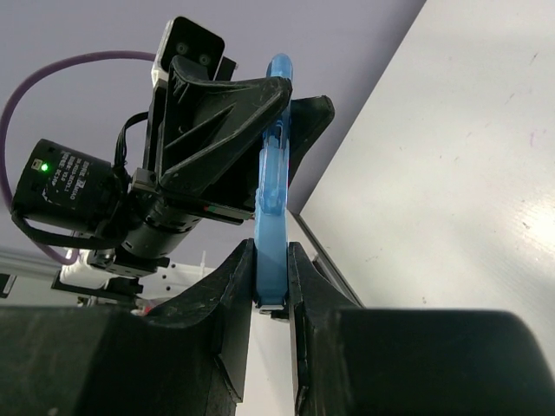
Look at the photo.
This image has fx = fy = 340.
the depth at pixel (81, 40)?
0.569m.
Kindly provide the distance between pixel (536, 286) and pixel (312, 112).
0.360m.
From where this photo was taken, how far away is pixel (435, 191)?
0.518m.
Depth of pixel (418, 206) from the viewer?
0.536m.
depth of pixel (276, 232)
0.131m.
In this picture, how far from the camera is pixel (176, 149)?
0.180m.
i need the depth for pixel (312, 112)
0.158m.
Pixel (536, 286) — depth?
0.367m.
